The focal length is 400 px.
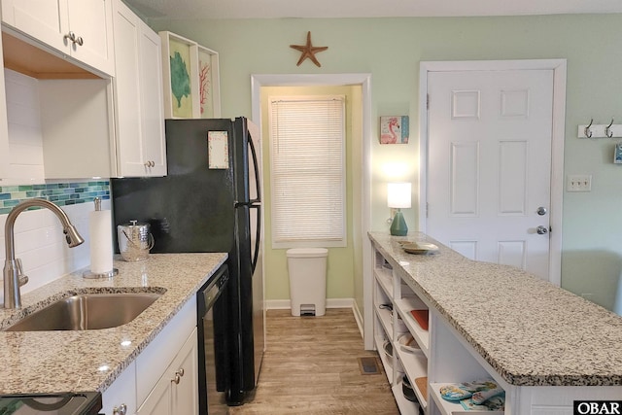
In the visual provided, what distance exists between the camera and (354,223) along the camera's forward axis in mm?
3809

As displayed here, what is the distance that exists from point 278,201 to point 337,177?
643 millimetres

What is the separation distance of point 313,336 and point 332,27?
7.96 feet

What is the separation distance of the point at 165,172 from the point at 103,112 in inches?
23.1

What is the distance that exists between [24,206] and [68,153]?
497mm

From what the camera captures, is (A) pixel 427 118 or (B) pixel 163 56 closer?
(B) pixel 163 56

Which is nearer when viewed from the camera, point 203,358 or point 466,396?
point 466,396

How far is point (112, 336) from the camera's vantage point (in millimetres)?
1150

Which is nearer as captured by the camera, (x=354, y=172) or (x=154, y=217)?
(x=154, y=217)

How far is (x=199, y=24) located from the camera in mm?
2914

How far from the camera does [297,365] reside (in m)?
2.83

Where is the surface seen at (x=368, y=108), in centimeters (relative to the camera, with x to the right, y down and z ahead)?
(43, -73, 298)

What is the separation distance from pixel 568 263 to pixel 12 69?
3573 mm

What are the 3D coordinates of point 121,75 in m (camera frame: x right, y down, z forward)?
(-0.83, -0.58, 1.77)

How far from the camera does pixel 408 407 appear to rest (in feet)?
6.70

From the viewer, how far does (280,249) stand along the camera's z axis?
4.07 meters

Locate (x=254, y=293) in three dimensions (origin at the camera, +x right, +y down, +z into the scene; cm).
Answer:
(-35, 53, 247)

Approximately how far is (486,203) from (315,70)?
5.33 feet

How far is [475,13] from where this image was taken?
288 cm

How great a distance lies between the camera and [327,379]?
2641 mm

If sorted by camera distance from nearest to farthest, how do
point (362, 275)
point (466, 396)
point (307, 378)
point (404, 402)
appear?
point (466, 396)
point (404, 402)
point (307, 378)
point (362, 275)

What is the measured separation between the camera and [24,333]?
1.19 m

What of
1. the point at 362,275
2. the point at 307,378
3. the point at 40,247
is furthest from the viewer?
the point at 362,275
